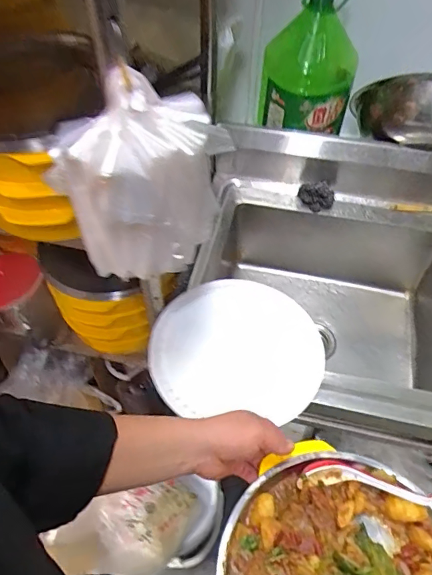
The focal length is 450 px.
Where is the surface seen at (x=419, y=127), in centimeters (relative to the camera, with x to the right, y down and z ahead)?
(45.9, -36.0, 100.8)

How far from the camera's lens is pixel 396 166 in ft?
3.49

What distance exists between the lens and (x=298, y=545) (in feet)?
1.75

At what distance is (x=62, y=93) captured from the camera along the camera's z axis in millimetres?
826

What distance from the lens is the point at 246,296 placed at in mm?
911

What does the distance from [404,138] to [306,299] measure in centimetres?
49.0

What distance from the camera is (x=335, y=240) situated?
1154 mm

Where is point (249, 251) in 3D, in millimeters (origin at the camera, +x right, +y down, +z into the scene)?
(94, -99, 1249)

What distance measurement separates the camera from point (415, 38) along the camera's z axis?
128.9 centimetres

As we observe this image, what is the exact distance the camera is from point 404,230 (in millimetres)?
1088

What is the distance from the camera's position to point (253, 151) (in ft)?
3.59

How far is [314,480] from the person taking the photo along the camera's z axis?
22.91 inches

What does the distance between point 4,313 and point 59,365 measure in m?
0.20

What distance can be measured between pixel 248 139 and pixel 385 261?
1.548 ft

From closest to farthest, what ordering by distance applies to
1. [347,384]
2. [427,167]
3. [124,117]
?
[124,117] < [347,384] < [427,167]

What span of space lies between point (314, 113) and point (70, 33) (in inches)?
22.35

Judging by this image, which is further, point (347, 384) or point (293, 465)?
point (347, 384)

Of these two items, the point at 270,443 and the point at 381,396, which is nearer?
the point at 270,443

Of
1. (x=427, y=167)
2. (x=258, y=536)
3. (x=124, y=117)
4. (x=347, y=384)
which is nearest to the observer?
(x=124, y=117)

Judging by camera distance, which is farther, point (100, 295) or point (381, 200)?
point (381, 200)

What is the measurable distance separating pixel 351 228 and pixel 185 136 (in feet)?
2.38

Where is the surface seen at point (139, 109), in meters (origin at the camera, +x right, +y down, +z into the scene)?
(-0.083, -0.192, 0.482)

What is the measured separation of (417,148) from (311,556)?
88.8 cm
